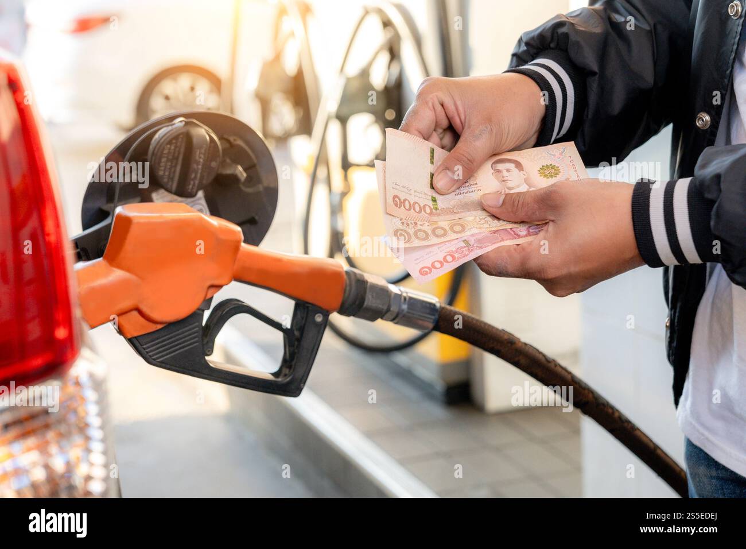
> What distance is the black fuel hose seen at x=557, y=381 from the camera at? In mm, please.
1044
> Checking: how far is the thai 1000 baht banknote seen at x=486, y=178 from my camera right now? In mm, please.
1101
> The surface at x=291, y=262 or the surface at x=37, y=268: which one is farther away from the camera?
surface at x=291, y=262
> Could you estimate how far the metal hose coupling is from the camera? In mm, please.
982
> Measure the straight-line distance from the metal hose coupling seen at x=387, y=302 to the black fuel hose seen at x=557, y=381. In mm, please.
175
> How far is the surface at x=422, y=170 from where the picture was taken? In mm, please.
1073
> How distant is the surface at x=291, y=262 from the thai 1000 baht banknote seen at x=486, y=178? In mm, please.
251
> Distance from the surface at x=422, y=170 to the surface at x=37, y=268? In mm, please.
473
